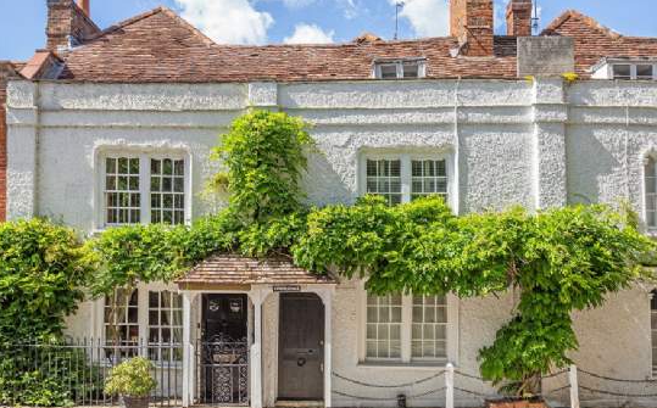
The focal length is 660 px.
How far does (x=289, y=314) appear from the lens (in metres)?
13.4

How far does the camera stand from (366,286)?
1254 cm

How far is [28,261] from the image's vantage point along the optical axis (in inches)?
494

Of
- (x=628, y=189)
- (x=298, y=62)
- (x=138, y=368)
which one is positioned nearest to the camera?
(x=138, y=368)

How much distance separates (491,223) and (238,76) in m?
6.83

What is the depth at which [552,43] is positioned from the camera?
553 inches

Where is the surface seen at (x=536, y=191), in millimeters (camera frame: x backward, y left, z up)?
(-13466, -4242, 251)

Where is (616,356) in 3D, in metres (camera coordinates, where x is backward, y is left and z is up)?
(-13.25, -5.72, -3.03)

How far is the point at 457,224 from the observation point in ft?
41.3

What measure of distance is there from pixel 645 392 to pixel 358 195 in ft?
22.6

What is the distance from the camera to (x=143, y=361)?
11.6m

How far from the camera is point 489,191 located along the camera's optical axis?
534 inches

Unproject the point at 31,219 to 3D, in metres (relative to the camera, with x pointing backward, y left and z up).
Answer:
(-13.25, 6.04, -0.32)

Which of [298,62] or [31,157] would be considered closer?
[31,157]

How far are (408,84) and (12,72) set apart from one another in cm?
844

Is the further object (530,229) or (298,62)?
(298,62)

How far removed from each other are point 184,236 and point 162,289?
4.59ft

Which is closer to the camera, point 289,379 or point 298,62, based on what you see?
point 289,379

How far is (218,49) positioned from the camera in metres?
16.7

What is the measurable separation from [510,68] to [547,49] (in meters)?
1.68

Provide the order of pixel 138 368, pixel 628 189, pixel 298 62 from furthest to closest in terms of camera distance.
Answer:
1. pixel 298 62
2. pixel 628 189
3. pixel 138 368

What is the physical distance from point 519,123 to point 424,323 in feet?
15.0

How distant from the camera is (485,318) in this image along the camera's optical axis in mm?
13249
